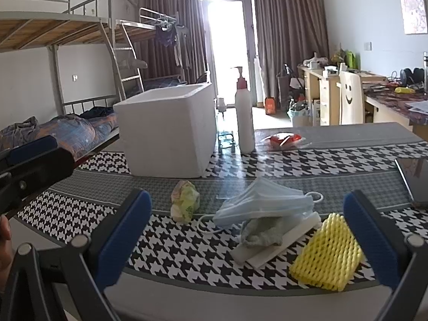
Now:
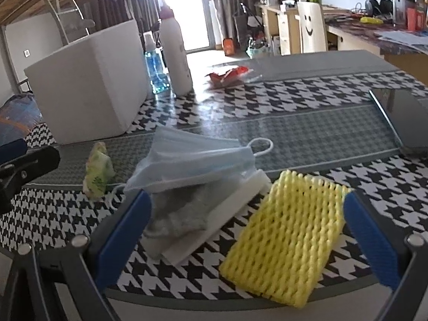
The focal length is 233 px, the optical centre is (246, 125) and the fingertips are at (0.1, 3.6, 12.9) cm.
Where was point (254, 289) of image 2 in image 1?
[312, 280]
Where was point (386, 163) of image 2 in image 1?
[400, 212]
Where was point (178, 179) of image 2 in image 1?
[269, 211]
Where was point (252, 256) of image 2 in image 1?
[311, 262]
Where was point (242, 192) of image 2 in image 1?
[302, 226]
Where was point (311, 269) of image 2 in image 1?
[348, 268]
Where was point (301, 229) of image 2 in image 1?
[341, 248]
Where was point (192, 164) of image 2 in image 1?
[277, 203]
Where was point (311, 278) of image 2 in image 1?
[347, 273]
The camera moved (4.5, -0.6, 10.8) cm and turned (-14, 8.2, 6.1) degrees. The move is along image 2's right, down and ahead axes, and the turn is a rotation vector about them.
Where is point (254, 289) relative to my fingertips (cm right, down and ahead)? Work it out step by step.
Match in image 1: (312, 280)
Lens distortion: too large to triangulate
Depth ~ 12.2 cm
Right of the camera ~ 0.5 cm
Down from the camera ~ 10.5 cm
From the fingertips = (right, down, depth) - fingertips = (0.5, 10.5, 12.2) - (0.1, 3.6, 12.9) = (0.4, 6.9, -0.7) cm
Between the fingers? no
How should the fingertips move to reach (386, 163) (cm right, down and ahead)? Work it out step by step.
Match in image 1: (400, 212)
Lens distortion: too large to triangulate
Depth ~ 21.5 cm
Right of the camera ~ 15.0 cm
Down from the camera ~ 4.1 cm
From the fingertips = (right, down, depth) - fingertips = (15.0, 4.1, 21.5) - (0.1, 3.6, 12.9) = (14.9, 0.5, 8.6) cm
Between the fingers? no
